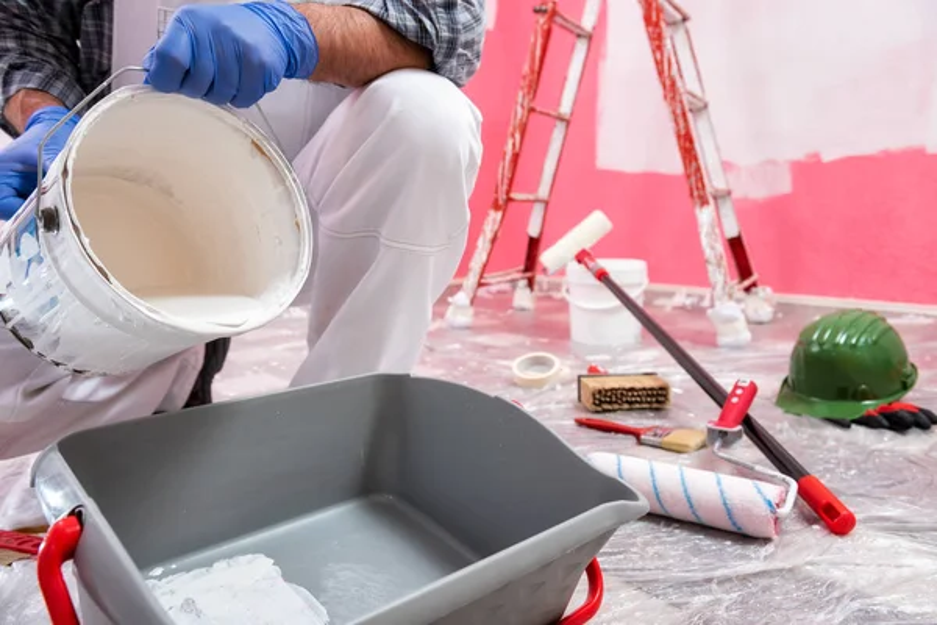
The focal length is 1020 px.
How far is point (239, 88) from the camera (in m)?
1.159
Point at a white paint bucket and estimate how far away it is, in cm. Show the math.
Pixel: (605, 305)
Edges: (591, 347), (619, 258)
Apparent span = √((619 − 591)² + (347 − 258)²) = 93 px
Physical span ≈ 21.5 cm
Depth = focal length × physical span ÷ apparent span = 1020 × 21.5 ÷ 93 = 235.8 cm
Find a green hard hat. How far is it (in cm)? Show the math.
Pixel: (847, 366)
Edges: (778, 394), (903, 346)
Apparent span = √((903 − 778)² + (394 − 346)²) = 134 px
Physical span ≈ 22.6 cm
Depth = focal length × physical span ÷ apparent span = 1020 × 22.6 ÷ 134 = 172.0 cm
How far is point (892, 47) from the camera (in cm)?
255.2
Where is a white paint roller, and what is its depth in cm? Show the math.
Pixel: (700, 494)
Edges: (589, 460), (780, 517)
Apparent span = √((780 − 589)² + (517 − 460)²) = 199 px
Physical span ≈ 24.9 cm
Depth = focal length × physical span ÷ apparent span = 1020 × 24.9 ÷ 199 = 127.6 cm
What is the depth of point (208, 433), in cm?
117.1
